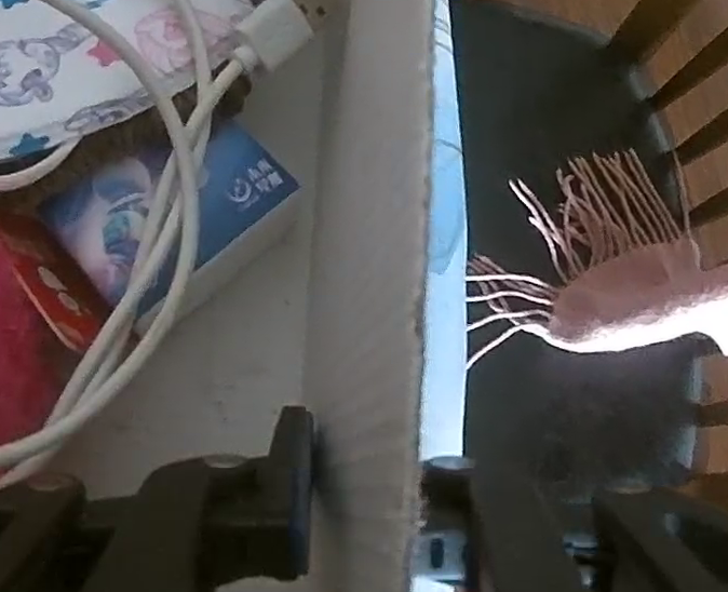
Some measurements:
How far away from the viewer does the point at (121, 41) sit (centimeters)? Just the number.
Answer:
16.6
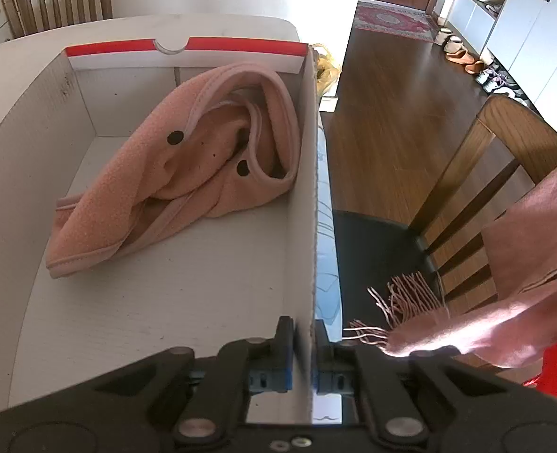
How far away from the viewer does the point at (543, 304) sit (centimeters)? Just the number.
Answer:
32.2
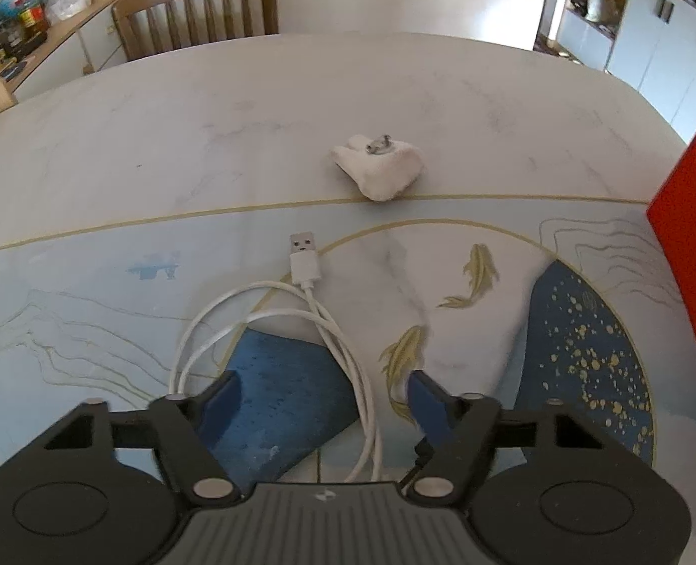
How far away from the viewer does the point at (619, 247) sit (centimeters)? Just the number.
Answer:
22.6
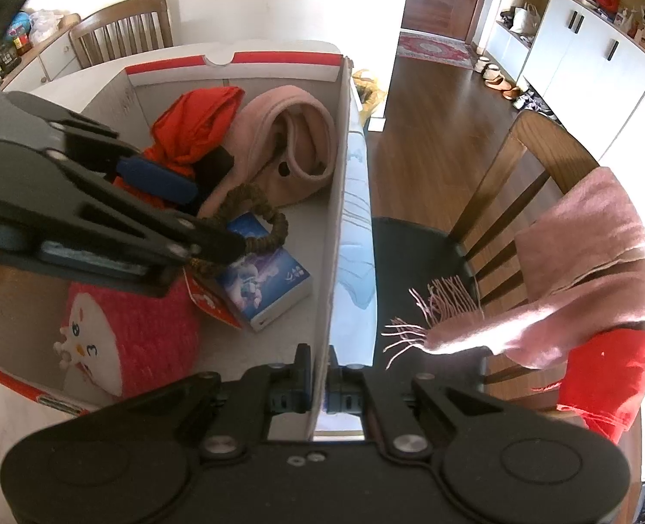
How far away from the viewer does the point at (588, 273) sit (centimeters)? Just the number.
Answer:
29.3
